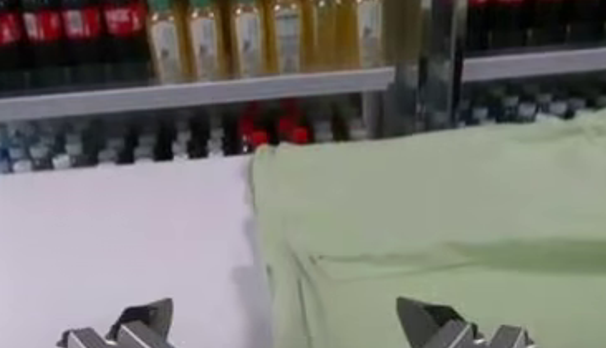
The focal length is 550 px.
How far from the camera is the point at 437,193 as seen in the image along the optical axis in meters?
0.404

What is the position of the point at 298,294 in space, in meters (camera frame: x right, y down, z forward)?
(-0.003, 0.065, 0.296)

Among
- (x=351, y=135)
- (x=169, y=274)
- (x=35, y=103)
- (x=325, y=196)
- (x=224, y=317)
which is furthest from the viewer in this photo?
(x=351, y=135)

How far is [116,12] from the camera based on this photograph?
0.911 meters

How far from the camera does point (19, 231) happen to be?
36.5 cm

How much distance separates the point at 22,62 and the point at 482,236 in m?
0.873

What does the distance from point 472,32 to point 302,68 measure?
32.2 centimetres

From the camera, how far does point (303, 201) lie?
39.2cm

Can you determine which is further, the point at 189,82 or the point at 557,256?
the point at 189,82

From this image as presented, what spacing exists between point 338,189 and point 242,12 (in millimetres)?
622

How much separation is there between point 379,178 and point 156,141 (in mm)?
795

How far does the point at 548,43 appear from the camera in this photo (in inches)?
41.43

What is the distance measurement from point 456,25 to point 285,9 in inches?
11.25

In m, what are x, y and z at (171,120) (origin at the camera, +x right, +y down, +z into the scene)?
(-0.304, -0.123, 1.225)

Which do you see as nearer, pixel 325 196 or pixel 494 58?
pixel 325 196

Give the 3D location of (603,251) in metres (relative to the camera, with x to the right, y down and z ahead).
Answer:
(0.175, 0.045, 0.333)

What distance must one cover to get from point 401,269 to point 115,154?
0.875m

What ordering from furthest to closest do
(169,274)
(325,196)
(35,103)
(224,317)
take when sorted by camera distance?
(35,103), (325,196), (169,274), (224,317)

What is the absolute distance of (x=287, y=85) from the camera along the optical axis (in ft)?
3.210

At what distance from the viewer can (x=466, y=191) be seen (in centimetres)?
40.7

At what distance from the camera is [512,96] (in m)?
1.238

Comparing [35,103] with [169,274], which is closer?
[169,274]

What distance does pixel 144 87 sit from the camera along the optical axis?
37.98 inches
